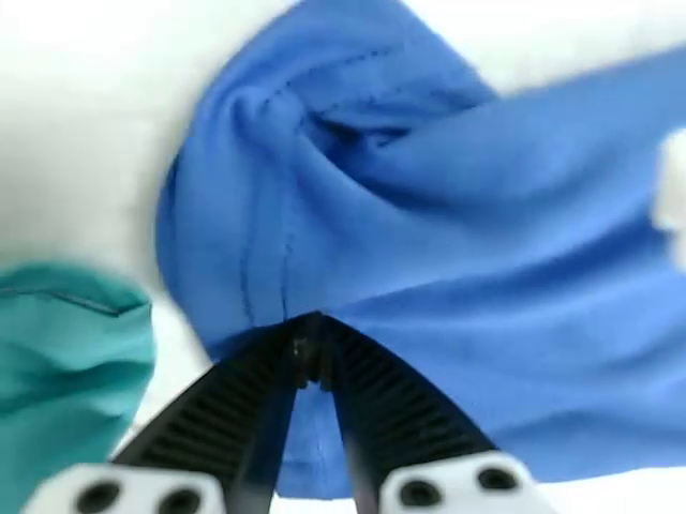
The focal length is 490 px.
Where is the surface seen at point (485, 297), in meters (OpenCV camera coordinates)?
(0.039, 0.012, 0.123)

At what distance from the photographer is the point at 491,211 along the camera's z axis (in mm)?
114

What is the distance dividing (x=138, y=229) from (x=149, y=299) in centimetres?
2.0

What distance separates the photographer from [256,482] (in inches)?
3.43

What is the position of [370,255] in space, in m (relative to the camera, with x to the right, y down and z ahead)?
(0.009, 0.001, 0.116)

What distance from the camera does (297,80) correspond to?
0.103m

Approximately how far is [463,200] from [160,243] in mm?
72

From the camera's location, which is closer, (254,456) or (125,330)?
(254,456)

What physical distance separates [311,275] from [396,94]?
0.150 ft

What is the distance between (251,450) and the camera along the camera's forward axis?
8.4 centimetres

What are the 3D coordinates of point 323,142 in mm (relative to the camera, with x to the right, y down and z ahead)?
(-2, -24, 110)

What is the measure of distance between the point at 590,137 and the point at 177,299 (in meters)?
0.104

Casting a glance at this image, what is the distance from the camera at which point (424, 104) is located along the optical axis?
0.108m

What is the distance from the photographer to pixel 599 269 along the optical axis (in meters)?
0.120

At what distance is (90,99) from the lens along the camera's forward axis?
0.098 m

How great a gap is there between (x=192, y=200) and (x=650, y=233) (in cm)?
10.9

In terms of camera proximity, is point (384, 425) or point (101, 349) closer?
point (384, 425)

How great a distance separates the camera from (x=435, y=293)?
12.3 cm

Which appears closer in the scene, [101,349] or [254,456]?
[254,456]

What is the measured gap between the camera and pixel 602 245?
0.120m

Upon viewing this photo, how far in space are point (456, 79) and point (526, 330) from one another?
0.217 feet
